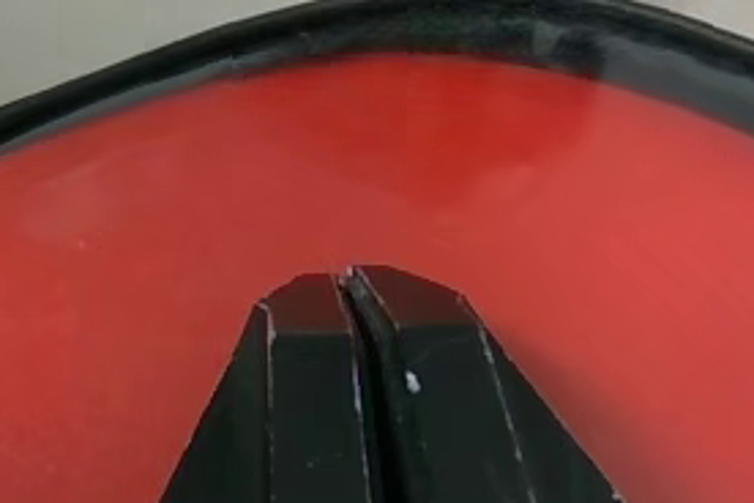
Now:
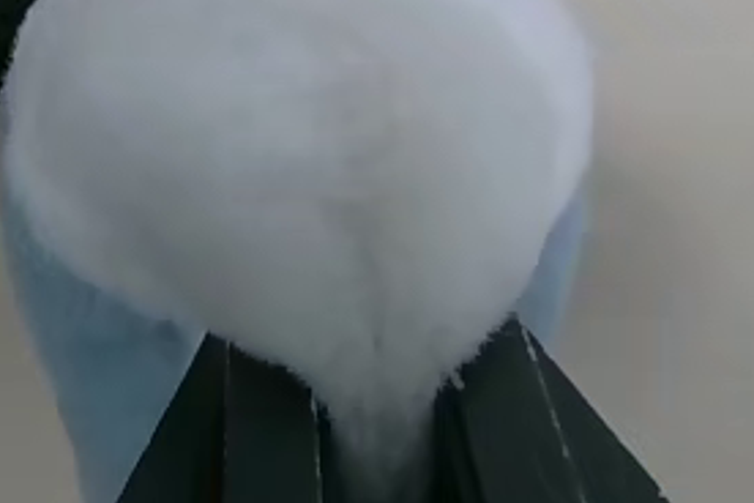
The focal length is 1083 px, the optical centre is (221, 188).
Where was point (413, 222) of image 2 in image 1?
moved
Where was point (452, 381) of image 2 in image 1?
on the gripper
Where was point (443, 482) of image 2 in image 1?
on the gripper
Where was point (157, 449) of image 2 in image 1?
on the gripper
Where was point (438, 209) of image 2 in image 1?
moved
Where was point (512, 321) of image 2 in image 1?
on the gripper
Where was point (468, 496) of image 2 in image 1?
on the gripper
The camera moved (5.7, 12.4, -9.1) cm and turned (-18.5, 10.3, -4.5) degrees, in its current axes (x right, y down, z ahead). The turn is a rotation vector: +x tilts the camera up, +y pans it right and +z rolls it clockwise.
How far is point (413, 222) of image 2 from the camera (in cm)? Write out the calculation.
Match in image 1: it moved, so can't triangulate
Estimated depth ≈ 7.0 cm
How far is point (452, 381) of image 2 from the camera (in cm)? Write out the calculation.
Match in image 1: it moves with the camera, so can't triangulate
Estimated depth ≈ 6.9 cm
